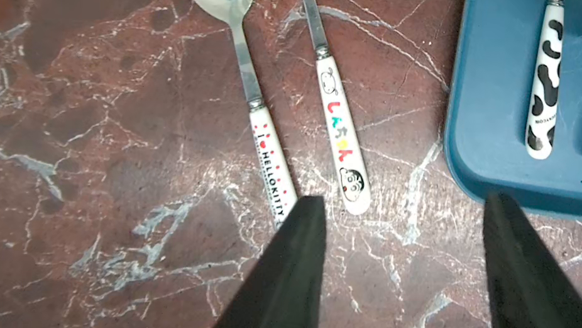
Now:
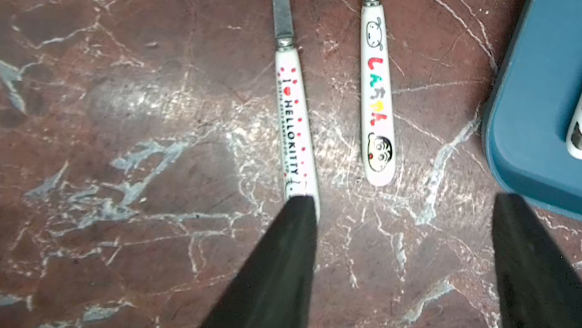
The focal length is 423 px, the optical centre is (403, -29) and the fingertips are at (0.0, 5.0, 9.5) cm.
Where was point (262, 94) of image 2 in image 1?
[246, 151]
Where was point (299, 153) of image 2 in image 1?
[282, 196]
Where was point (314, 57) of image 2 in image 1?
[285, 111]
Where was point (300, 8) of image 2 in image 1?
[266, 72]
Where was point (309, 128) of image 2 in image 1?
[290, 173]
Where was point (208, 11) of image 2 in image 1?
[191, 90]
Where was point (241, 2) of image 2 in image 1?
[217, 77]
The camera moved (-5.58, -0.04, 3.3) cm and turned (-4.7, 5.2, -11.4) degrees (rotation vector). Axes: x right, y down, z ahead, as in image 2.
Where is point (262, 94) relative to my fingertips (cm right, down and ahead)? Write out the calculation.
In image 1: (246, 151)
Lens distortion: small
Without the rotation = (246, 151) rotated by (4.7, -5.2, 11.4) degrees = (176, 80)
Shift in x = 176 − 262 = -86 px
Pixels from centre = 176 − 403 = -227 px
Depth = (focal length × move right − pixels from centre × move ahead) / shift = (423 × (-5.58) − (-227) × 3.3) / (-86) = (-2360.34 − (-749.1)) / (-86) = -1611.24 / (-86) = 18.7 cm
Right of the camera ≈ -6.3 cm
Down from the camera ≈ 5.1 cm
Offset = (right, down, depth) − fingertips = (-6.3, 5.1, 18.7) − (0.0, 5.0, 9.5) = (-6.3, 0.1, 9.2) cm
Would the fingertips close on that exact spot? no
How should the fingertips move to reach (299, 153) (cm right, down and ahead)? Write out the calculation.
In image 1: (282, 196)
Lens distortion: small
Without the rotation = (282, 196) rotated by (4.7, -5.2, 11.4) degrees = (206, 129)
Shift in x = 206 − 299 = -93 px
Pixels from centre = 206 − 403 = -197 px
Depth = (focal length × move right − pixels from centre × move ahead) / shift = (423 × (-5.58) − (-197) × 3.3) / (-93) = (-2360.34 − (-650.1)) / (-93) = -1710.24 / (-93) = 18.4 cm
Right of the camera ≈ -4.5 cm
Down from the camera ≈ 7.4 cm
Offset = (right, down, depth) − fingertips = (-4.5, 7.4, 18.4) − (0.0, 5.0, 9.5) = (-4.5, 2.4, 8.9) cm
Would the fingertips close on that exact spot? no
